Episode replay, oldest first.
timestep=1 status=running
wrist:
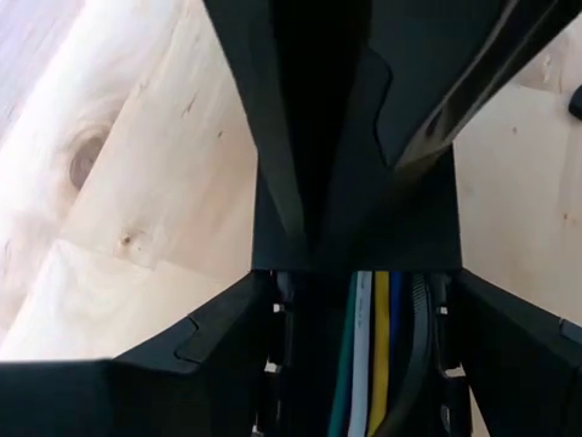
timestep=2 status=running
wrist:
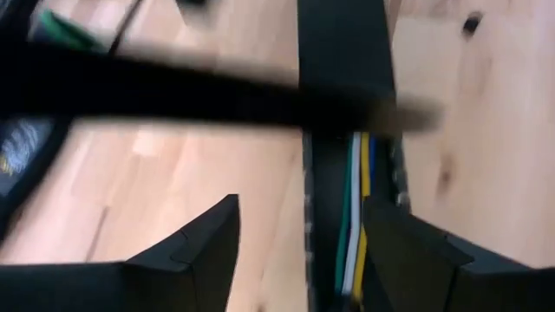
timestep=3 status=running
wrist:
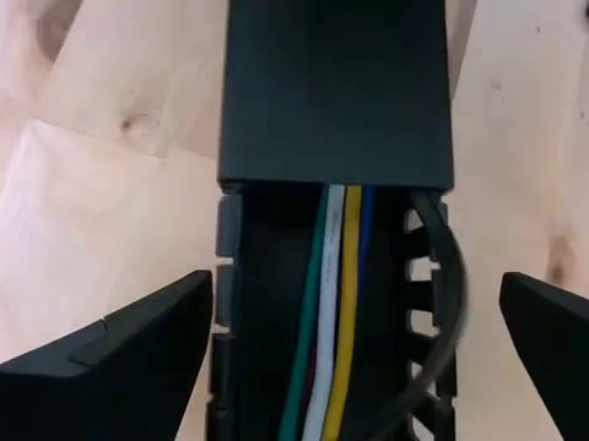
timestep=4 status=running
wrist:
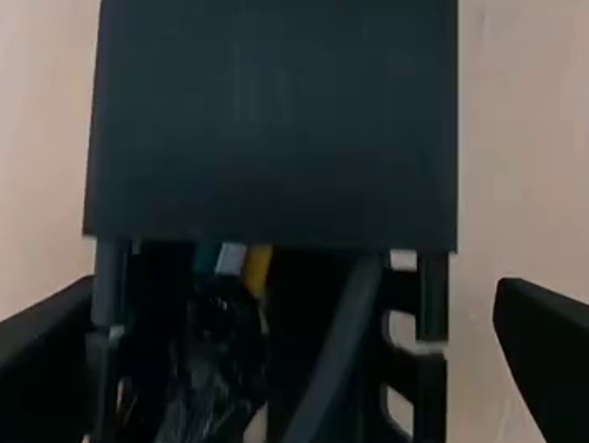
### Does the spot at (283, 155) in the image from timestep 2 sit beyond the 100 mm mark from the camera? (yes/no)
yes

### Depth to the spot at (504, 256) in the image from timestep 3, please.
130 mm

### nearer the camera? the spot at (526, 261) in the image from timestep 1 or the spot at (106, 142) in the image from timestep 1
the spot at (526, 261) in the image from timestep 1

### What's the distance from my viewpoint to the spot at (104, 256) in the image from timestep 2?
208 mm

